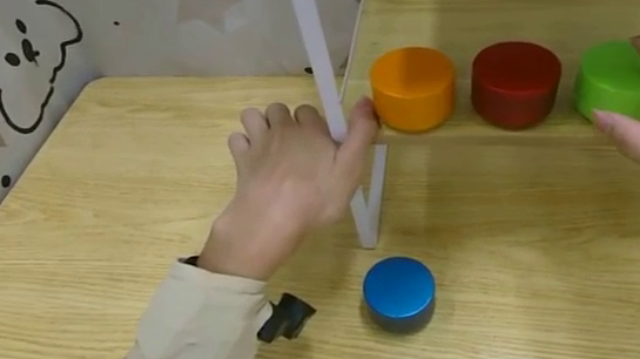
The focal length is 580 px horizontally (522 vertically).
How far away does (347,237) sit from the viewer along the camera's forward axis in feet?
1.70

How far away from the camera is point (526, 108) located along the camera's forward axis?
1.127 feet

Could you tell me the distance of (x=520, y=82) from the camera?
1.109 ft

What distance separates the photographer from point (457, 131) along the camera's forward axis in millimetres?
375

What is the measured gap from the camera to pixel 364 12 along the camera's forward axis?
0.47m

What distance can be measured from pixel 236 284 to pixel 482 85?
196 mm

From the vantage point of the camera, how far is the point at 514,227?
491 mm

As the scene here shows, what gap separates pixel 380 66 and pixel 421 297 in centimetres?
18.8

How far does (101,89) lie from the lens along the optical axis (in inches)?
28.48

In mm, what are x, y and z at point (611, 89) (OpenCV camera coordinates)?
(173, -59, 326)

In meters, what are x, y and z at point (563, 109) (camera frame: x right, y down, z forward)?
(0.157, -0.050, 0.359)

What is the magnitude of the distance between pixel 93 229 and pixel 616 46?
482 millimetres

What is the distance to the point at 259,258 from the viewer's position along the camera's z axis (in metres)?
0.33

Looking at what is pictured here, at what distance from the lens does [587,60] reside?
33.0cm

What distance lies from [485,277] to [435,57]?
0.21 metres

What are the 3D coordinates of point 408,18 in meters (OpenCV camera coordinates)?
(0.072, -0.144, 0.449)
